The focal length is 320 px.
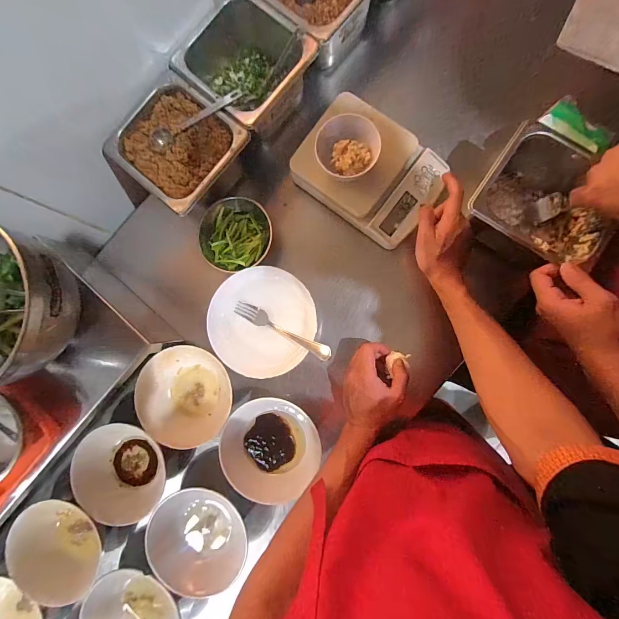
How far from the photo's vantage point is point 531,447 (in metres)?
0.324

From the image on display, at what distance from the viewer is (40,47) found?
386 millimetres

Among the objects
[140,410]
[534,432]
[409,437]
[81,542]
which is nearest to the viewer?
[534,432]

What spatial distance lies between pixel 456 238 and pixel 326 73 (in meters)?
0.388

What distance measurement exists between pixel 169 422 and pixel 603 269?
2.158ft

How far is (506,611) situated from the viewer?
0.201m

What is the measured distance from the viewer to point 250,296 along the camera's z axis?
515 millimetres

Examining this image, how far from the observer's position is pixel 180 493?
49.5cm

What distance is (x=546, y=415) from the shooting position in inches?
12.98

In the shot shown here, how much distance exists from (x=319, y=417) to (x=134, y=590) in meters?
0.420

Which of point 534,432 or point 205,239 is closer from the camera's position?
point 534,432

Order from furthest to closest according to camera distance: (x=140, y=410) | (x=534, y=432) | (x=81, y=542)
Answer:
1. (x=81, y=542)
2. (x=140, y=410)
3. (x=534, y=432)

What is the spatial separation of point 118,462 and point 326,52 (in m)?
0.756

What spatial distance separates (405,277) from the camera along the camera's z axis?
0.512 meters

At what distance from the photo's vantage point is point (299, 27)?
17.86 inches

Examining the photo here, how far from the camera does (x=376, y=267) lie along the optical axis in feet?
1.718

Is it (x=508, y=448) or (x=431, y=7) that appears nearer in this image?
(x=508, y=448)

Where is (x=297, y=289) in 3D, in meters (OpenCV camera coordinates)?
(-0.018, -0.031, 0.492)

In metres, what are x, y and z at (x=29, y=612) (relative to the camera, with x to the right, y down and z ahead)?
(-0.486, 0.525, 0.552)

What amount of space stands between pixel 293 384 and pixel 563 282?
0.403m

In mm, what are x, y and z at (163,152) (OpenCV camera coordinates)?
(-222, -238, 482)

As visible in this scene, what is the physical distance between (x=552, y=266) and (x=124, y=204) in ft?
2.328

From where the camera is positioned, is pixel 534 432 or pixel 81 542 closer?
pixel 534 432
